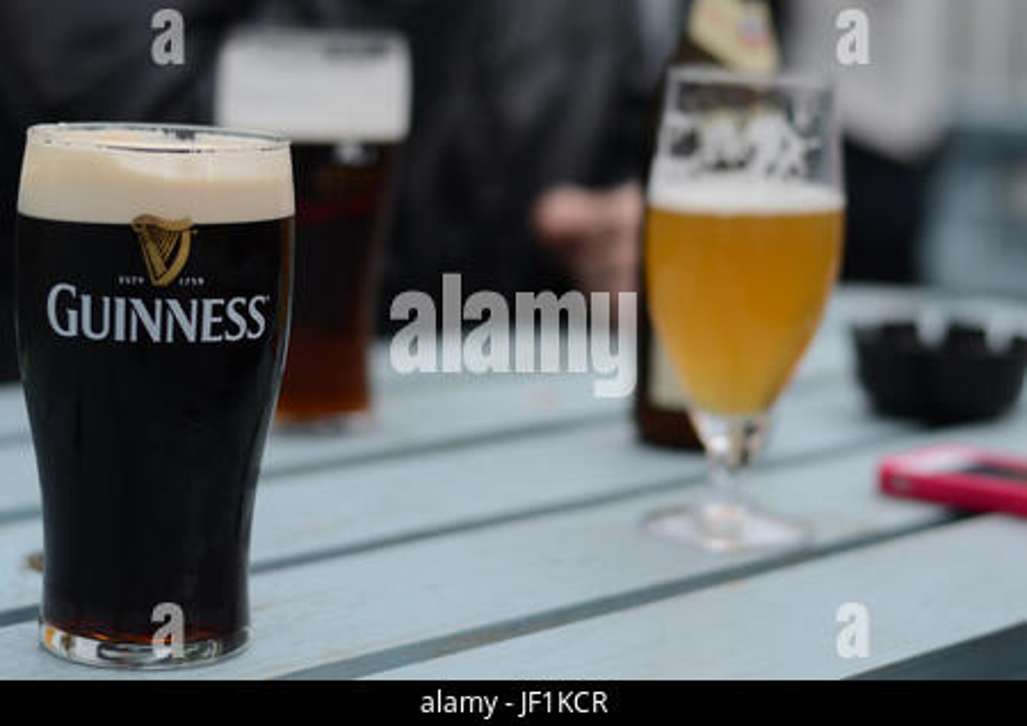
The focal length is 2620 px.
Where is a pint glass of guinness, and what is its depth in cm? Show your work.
Position in the image: (149, 375)
Edges: (144, 663), (158, 128)
Apparent span = sqrt((158 - 144)^2 + (663 - 128)^2) = 535 px
Actual span ≈ 15.5 cm
Depth = focal length * actual span / apparent span = 2620 * 15.5 / 535 = 75.9 cm
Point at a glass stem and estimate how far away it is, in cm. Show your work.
Position in the image: (729, 448)
Edges: (724, 503), (733, 416)
Apparent span = sqrt((733 - 724)^2 + (503 - 416)^2) = 87 px
Actual span ≈ 3.2 cm
Depth = focal length * actual span / apparent span = 2620 * 3.2 / 87 = 96.4 cm
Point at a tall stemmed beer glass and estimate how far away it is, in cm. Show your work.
Position in the image: (738, 268)
Edges: (724, 551), (751, 76)
Apparent span = sqrt((751 - 724)^2 + (551 - 76)^2) = 476 px
Actual span ≈ 17.1 cm
Depth = focal length * actual span / apparent span = 2620 * 17.1 / 476 = 94.1 cm
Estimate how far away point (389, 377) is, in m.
1.19
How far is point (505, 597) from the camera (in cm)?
84.2
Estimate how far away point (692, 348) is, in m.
0.95
